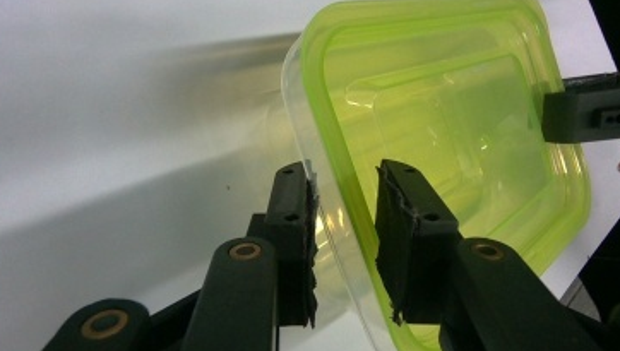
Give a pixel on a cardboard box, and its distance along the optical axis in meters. can't see any cardboard box
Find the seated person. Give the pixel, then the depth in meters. no seated person in this image
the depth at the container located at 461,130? about 0.179m
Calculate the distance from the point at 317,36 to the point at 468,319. about 0.074m
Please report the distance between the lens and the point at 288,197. about 0.087m
